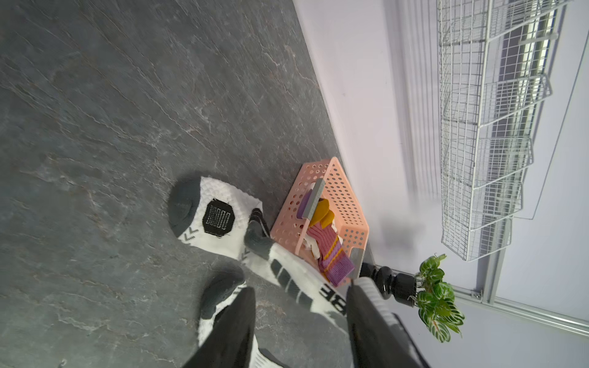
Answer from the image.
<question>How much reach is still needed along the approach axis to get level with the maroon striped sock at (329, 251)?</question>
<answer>0.318 m or so.</answer>
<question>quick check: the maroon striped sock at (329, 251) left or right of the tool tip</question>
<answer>right</answer>
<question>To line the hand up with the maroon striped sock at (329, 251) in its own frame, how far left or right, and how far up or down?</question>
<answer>You'd move 0.081 m right and 0.286 m down.</answer>
